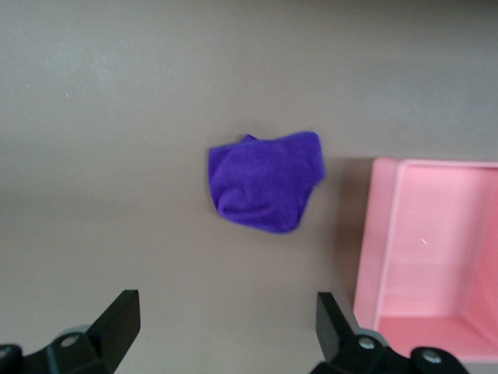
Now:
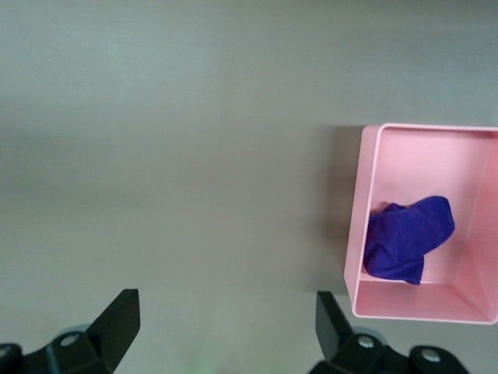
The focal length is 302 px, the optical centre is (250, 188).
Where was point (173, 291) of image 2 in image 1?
[169, 340]
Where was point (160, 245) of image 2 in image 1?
[155, 291]
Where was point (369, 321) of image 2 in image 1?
hidden
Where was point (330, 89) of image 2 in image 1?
[339, 121]
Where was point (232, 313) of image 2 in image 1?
[235, 360]
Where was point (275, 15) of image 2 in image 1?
[283, 43]
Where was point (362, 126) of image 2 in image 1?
[372, 158]
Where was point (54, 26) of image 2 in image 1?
[30, 49]
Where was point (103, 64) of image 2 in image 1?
[90, 92]
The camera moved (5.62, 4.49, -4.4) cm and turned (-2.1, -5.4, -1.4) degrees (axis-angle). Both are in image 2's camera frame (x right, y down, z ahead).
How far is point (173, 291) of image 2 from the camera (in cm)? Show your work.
Match in image 1: (169, 340)
Lens distortion: small
Without the rotation = (169, 340) rotated by (2.1, 5.4, 1.4) degrees = (197, 322)
Parallax in y = 322 - 291 = 31 px
Pixels from centre = 322 - 188 = 134 px
Depth = (focal length · move down - pixels from centre · move ahead) / parallax = (302 · 4.49 - 134 · (-4.4)) / 31 = (1355.98 - (-589.6)) / 31 = 1945.58 / 31 = 62.8 cm
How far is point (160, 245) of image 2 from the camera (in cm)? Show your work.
Match in image 1: (155, 291)
Lens distortion: small
Without the rotation = (155, 291) rotated by (2.1, 5.4, 1.4) degrees = (184, 274)
Parallax in y = 274 - 245 = 29 px
Pixels from centre = 274 - 188 = 86 px
Depth = (focal length · move down - pixels from centre · move ahead) / parallax = (302 · 4.49 - 86 · (-4.4)) / 29 = (1355.98 - (-378.4)) / 29 = 1734.38 / 29 = 59.8 cm
